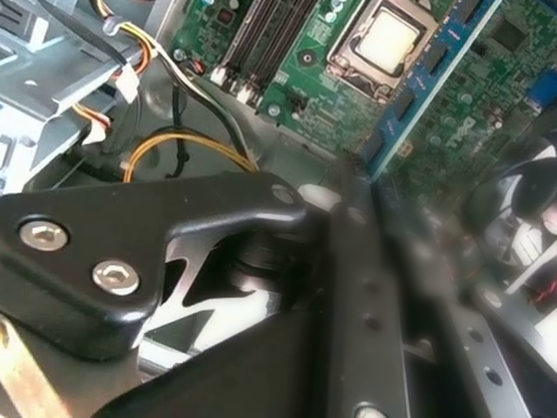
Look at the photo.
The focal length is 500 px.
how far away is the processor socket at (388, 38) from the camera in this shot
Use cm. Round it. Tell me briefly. Looks like 32 cm.
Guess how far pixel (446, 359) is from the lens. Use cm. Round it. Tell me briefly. I'd say 9 cm.
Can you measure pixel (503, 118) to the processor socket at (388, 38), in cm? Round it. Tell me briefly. Approximately 10 cm.
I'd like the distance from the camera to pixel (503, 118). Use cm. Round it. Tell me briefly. Around 34 cm.
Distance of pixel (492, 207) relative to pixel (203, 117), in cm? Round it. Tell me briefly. ~21 cm
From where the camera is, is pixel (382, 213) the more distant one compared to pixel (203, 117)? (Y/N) N.
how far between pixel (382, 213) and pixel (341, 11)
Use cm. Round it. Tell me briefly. I get 22 cm.
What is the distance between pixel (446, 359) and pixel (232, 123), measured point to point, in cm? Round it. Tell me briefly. The distance is about 29 cm.
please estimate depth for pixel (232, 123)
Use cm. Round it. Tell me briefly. 35 cm from the camera.
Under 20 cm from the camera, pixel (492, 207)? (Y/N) N.
